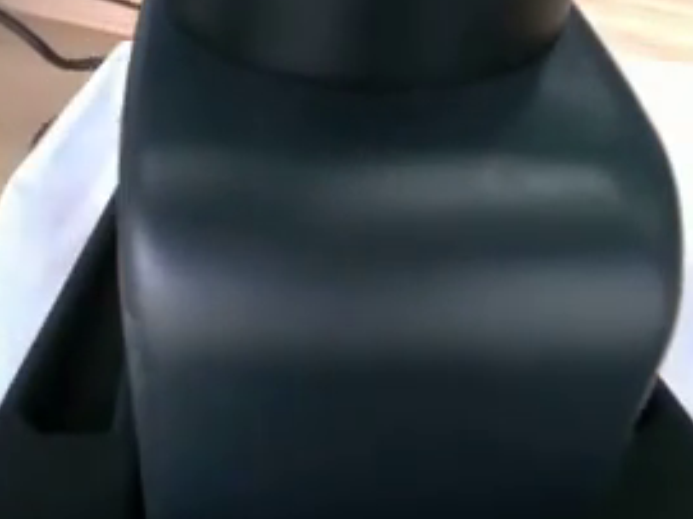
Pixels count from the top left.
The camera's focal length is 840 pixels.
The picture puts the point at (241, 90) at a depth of 6.2 cm.
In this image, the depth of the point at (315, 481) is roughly 6.6 cm.
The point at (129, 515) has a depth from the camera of 7.3 cm.
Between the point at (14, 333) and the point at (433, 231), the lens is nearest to the point at (433, 231).
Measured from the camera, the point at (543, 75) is 6.7 cm away.
